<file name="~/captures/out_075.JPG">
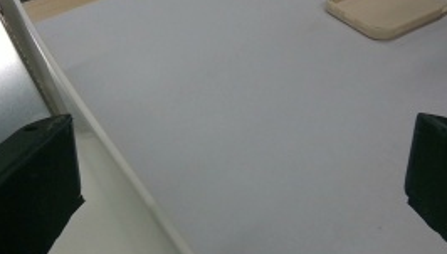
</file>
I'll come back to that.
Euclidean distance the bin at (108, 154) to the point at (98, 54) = 22 centimeters.
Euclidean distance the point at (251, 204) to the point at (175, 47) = 18 centimeters.
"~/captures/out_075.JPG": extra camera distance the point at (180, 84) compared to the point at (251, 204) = 8 centimeters.
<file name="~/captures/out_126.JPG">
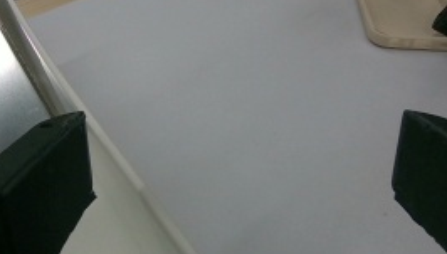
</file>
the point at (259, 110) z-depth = 27 centimeters.
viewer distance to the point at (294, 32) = 33 centimeters.
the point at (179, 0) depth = 38 centimeters.
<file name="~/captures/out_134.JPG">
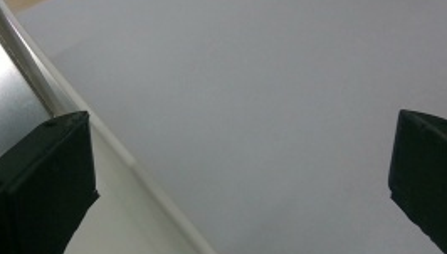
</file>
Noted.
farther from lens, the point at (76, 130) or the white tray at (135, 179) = The white tray at (135, 179).
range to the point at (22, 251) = 6 centimeters.
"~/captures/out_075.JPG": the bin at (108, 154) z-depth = 14 centimeters.
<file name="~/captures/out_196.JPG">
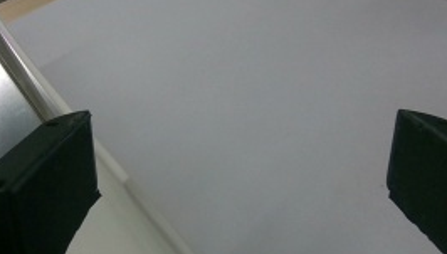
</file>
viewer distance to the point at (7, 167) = 7 centimeters.
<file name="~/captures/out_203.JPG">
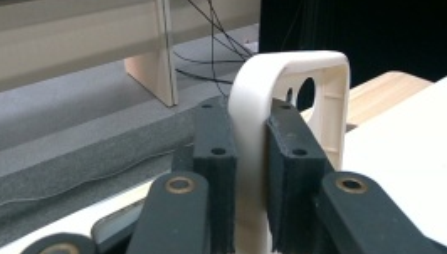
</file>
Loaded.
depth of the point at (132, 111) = 185 centimeters.
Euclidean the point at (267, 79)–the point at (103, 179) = 145 centimeters.
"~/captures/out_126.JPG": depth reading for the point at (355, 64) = 30 centimeters.
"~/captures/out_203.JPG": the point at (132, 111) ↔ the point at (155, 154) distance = 39 centimeters.
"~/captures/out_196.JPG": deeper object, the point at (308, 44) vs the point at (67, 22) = The point at (67, 22).
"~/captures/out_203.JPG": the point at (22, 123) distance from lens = 178 centimeters.
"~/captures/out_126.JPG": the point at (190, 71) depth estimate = 30 centimeters.
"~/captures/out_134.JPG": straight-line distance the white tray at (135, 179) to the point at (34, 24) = 30 centimeters.
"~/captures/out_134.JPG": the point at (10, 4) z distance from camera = 40 centimeters.
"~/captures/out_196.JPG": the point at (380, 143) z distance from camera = 23 centimeters.
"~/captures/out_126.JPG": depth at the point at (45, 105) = 24 centimeters.
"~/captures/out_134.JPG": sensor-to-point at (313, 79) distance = 26 centimeters.
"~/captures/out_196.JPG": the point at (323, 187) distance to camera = 21 centimeters.
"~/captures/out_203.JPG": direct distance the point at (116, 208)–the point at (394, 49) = 117 centimeters.
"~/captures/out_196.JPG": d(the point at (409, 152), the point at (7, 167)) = 9 centimeters.
